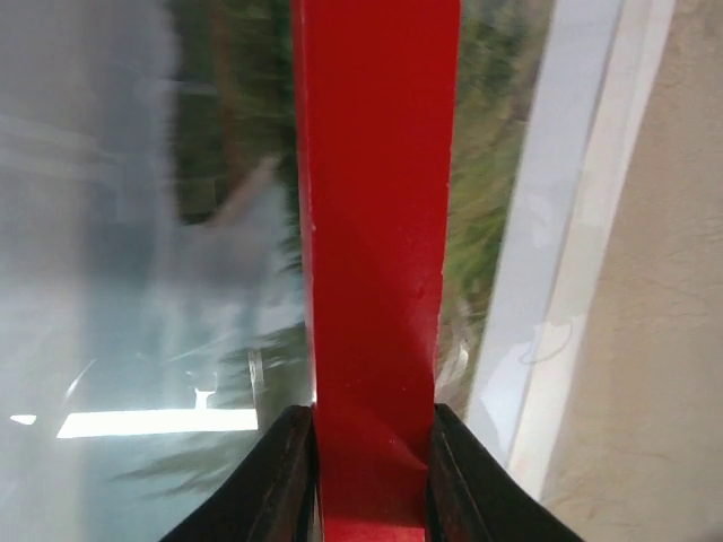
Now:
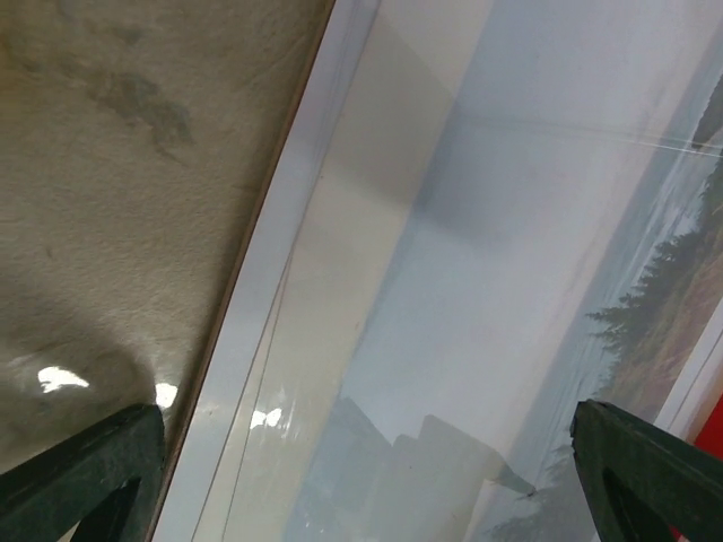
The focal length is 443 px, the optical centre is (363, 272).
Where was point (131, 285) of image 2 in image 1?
out of view
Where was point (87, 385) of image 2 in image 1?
out of view
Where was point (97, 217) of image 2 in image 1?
out of view
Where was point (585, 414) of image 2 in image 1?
on the gripper
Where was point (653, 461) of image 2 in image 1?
on the gripper
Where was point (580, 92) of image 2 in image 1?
out of view
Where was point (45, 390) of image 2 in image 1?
out of view
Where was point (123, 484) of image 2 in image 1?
on the gripper
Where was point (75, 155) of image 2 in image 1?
out of view
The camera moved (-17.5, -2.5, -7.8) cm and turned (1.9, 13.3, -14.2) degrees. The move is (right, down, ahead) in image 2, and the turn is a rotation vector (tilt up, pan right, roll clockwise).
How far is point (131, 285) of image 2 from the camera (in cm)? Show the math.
In image 1: out of view, so can't triangulate
Depth by eye ≈ 8.9 cm
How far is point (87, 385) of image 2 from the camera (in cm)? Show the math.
In image 1: out of view, so can't triangulate
Depth by eye ≈ 9.1 cm
